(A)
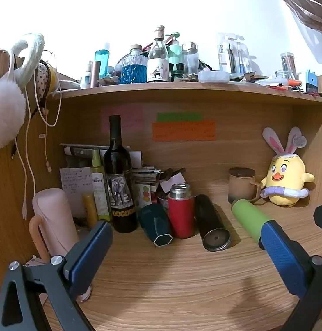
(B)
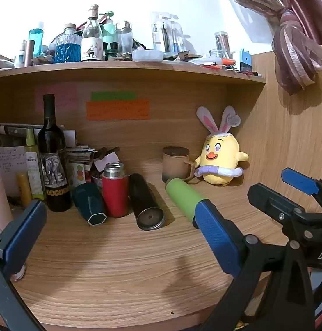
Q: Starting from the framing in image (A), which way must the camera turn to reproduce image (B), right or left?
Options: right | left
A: right
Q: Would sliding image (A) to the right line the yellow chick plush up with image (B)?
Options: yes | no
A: no
